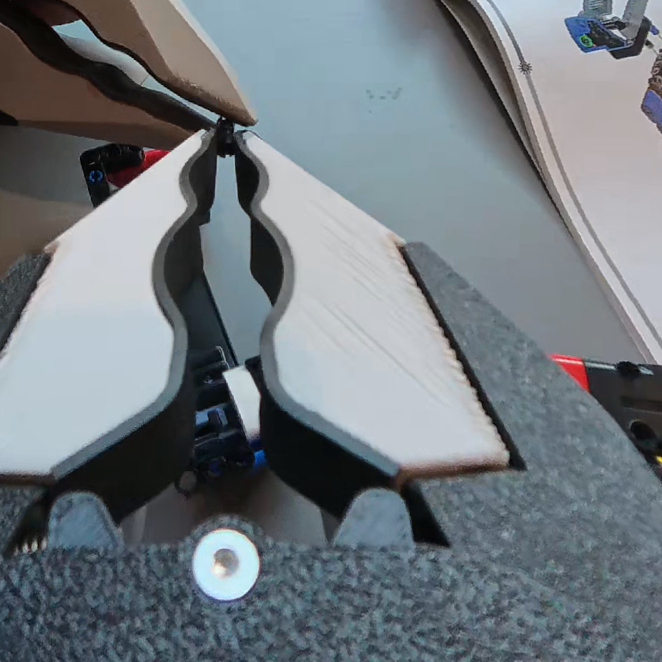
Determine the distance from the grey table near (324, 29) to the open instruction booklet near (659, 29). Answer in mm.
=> 156
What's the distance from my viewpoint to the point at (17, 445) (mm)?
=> 65
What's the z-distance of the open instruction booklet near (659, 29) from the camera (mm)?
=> 276
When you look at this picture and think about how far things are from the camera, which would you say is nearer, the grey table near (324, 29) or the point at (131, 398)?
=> point at (131, 398)
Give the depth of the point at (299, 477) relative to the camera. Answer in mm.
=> 81
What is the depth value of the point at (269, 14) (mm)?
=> 266
